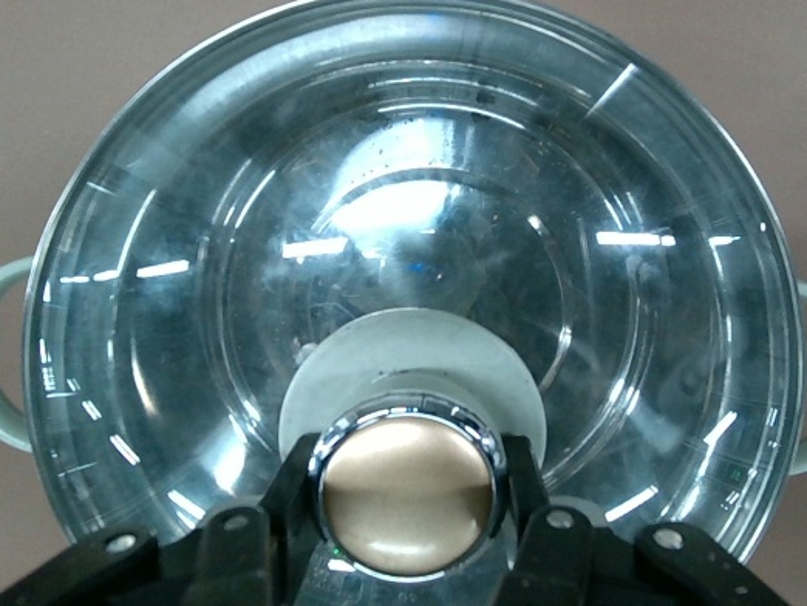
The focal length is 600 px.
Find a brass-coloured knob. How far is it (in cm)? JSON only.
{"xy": [407, 484], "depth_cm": 13.0}
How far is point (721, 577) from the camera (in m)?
0.097
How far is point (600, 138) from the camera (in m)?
0.200
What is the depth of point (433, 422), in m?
0.131
